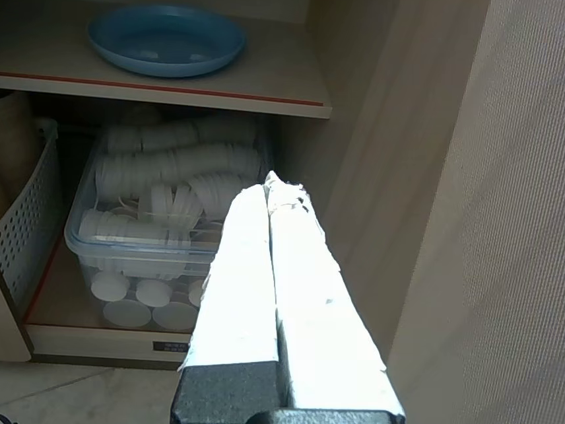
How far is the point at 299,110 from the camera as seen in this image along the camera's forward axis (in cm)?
50.9

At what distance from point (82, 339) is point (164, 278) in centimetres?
19.9

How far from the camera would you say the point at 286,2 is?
678 mm

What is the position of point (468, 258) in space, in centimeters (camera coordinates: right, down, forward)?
(10.9, 2.8, 26.3)

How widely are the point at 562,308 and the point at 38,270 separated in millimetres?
772

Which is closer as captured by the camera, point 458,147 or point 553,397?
point 553,397

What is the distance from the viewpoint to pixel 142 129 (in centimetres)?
74.6

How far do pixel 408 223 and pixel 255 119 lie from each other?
0.559m

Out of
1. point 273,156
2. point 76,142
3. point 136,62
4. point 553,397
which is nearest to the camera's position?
point 553,397

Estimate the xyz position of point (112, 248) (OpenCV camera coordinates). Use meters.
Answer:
(-0.229, 0.049, 0.545)

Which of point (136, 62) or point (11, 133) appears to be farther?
point (11, 133)

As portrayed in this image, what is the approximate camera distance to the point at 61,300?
27.39 inches

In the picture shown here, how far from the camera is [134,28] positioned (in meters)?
0.573

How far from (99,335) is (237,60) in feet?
1.569

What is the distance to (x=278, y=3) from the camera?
2.226 ft

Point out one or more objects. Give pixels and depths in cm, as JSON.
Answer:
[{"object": "perforated basket", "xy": [26, 223], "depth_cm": 64.7}]

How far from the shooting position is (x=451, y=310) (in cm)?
27.9

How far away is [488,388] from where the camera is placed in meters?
0.247
